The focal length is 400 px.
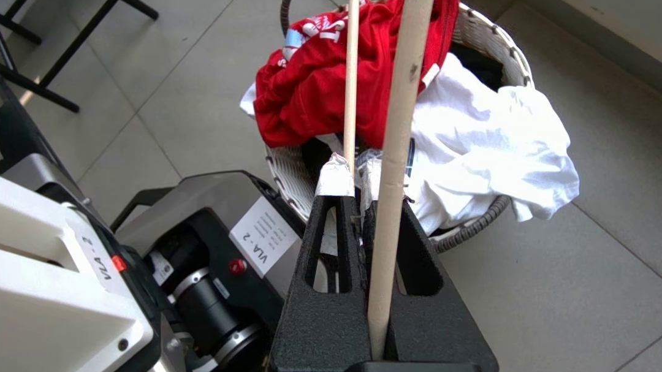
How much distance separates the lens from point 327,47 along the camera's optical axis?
44.4 centimetres

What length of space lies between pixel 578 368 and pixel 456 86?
0.54 meters

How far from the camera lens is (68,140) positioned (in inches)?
50.02

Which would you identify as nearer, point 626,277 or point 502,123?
point 502,123

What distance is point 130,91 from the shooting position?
1.19m

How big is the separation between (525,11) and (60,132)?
1383 millimetres

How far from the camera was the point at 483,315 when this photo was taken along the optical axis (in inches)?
29.21

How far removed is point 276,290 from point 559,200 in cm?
41.5

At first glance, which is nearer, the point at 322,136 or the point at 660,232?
the point at 322,136

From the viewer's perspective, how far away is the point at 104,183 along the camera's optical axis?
117.5 cm

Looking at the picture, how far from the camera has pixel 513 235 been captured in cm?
74.6

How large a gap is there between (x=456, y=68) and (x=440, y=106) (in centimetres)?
4.8

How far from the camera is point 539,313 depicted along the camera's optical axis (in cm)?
70.8

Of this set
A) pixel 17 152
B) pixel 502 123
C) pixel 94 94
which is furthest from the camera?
pixel 94 94

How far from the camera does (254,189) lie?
2.216 ft

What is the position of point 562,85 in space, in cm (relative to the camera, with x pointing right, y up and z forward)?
(43.3, 18.9, 75.4)

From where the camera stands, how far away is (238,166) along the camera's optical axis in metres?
1.00

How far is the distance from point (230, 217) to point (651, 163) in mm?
721

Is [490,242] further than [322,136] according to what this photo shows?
Yes

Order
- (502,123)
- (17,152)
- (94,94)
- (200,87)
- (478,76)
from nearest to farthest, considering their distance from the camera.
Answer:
(502,123)
(478,76)
(17,152)
(200,87)
(94,94)

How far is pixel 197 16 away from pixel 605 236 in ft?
3.69

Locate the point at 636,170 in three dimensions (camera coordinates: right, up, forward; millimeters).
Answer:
(522, 27, 688)

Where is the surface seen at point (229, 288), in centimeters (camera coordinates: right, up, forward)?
(-17.2, -17.3, 67.3)
